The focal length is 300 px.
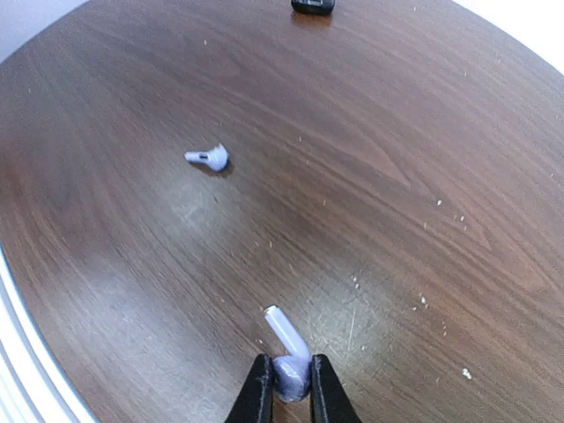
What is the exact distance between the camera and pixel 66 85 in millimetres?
262

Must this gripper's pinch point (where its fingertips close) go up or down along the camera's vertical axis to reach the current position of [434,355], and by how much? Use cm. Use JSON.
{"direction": "down", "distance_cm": 3.7}

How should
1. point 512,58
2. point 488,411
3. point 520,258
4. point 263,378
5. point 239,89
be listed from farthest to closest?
point 512,58
point 239,89
point 520,258
point 488,411
point 263,378

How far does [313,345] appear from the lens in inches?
6.37

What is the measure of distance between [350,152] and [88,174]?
0.700 feet

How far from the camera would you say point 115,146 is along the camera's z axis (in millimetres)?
222

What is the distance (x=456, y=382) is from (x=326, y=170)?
6.85 inches

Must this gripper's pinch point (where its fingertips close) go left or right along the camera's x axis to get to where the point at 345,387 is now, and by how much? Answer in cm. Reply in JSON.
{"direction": "right", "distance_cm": 3.3}

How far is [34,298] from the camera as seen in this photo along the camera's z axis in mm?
163

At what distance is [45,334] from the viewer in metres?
0.153

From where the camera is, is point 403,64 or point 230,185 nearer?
point 230,185

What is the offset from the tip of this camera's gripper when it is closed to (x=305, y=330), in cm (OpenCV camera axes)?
(0.9, 1.6, 7.3)

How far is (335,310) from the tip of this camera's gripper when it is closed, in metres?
0.084

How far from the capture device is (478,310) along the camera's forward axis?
0.169 meters

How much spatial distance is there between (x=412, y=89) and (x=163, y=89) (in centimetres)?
24.0

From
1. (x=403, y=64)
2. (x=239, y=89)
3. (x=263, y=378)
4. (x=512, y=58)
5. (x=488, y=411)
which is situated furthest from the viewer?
(x=512, y=58)

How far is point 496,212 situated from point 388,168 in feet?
0.331

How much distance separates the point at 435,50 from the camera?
11.61 inches

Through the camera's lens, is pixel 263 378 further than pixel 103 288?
No

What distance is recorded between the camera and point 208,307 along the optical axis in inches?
6.70

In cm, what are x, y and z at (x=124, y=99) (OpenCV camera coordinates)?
(-15.6, -10.7, 24.7)

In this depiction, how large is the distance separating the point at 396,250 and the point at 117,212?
0.650 ft

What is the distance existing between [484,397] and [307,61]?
320 millimetres

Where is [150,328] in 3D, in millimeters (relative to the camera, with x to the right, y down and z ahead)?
(-84, 73, 162)

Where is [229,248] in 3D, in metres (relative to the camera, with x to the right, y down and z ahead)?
(-0.036, 0.024, 0.187)

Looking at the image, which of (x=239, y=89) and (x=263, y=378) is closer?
(x=263, y=378)

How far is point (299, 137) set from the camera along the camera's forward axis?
22.6 centimetres
